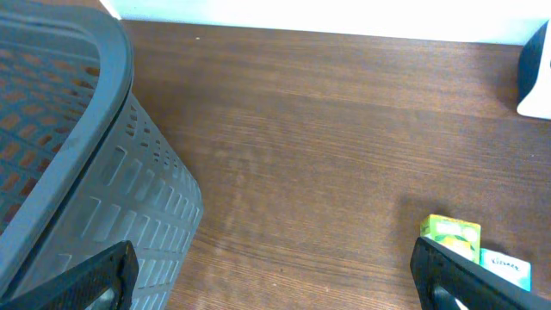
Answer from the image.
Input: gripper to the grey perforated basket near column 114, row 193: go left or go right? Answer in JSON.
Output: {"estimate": "left"}
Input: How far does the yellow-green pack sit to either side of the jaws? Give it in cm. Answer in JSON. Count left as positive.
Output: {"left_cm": -20.8}
